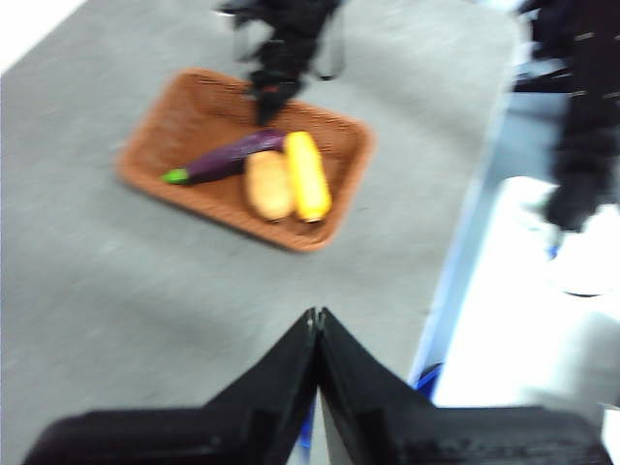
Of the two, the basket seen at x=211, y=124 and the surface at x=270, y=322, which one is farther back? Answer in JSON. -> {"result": "basket seen at x=211, y=124"}
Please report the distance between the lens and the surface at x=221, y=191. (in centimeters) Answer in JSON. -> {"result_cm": 59.8}
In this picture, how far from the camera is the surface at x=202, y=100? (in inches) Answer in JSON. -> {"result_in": 25.6}
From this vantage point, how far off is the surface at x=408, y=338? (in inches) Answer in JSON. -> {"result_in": 20.0}
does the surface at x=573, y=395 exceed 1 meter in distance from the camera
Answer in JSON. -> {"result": false}
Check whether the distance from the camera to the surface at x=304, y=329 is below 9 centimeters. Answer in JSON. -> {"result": false}
